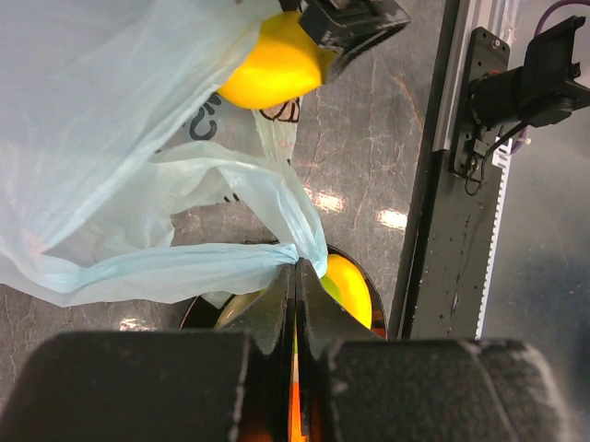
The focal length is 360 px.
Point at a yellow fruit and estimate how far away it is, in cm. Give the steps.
Location: (281, 69)
Endpoints: (253, 50), (313, 89)
Span in the image = sqrt((313 - 253)^2 + (89 - 50)^2) = 72 px
Real span ≈ 5.5 cm
Depth = focal length * real span / span in the image = 360 * 5.5 / 72 = 27.5 cm
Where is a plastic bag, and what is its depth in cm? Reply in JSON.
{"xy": [103, 78], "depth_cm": 28.7}
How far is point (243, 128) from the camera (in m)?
0.313
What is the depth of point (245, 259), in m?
0.155
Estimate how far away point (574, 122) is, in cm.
58.2
